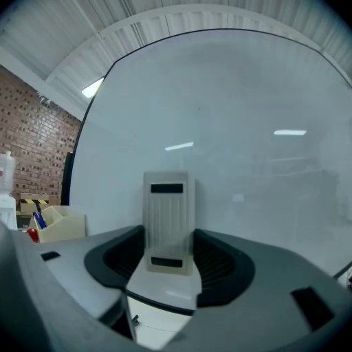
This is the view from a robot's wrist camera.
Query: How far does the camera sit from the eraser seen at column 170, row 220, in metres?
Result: 0.090m
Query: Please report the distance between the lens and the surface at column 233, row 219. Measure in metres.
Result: 0.101m
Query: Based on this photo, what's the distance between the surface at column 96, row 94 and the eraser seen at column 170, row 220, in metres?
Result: 0.480m
